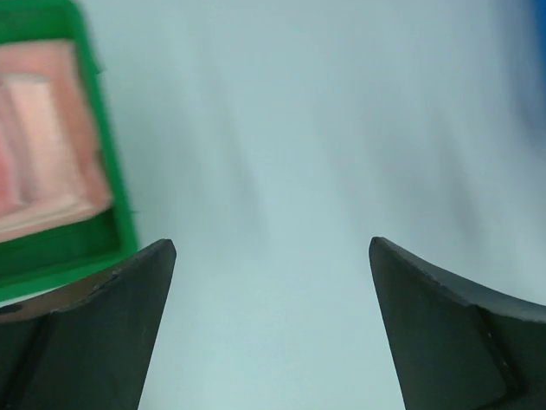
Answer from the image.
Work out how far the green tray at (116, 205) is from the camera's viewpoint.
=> about 292 millimeters
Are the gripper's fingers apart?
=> Yes, they're apart
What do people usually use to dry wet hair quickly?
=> A hair dryer
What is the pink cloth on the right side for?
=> The pink cloth-like item is on the left
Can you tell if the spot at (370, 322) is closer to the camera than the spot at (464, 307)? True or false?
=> false
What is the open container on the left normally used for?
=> Holding or carrying things
